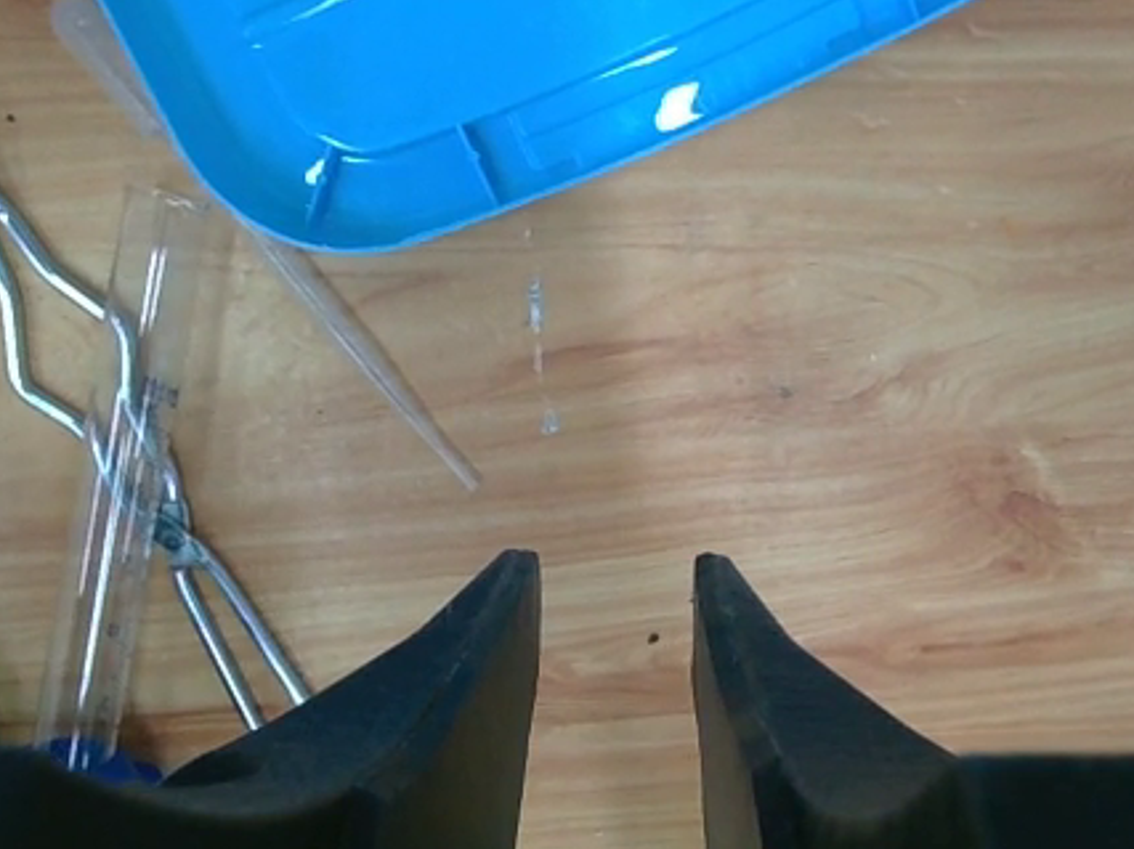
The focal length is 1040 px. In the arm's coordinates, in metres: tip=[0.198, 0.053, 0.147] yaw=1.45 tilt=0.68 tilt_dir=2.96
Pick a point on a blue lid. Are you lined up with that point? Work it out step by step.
Blue lid: at (397, 27)
Where the gripper would land if it went straight down: (607, 426)
Offset right in the picture ~ -0.052 m
Offset up in the picture ~ 0.102 m
Picture right, in the arm's axes = (cos(yaw), sin(yaw)) = (cos(1.45), sin(1.45)) = (0.121, 0.993)
Picture up, in the arm's axes = (-sin(yaw), cos(yaw)) = (-0.993, 0.121)
Move = offset right * picture right + offset up * picture up = -0.052 * (0.121, 0.993) + 0.102 * (-0.993, 0.121) = (-0.108, -0.039) m
Goal = tip + move = (0.198, 0.053) + (-0.108, -0.039) = (0.090, 0.014) m
Length of the move = sqrt((-0.108)**2 + (-0.039)**2) = 0.115 m
Lined up (within 0.02 m)? 0.115 >= 0.02, so no
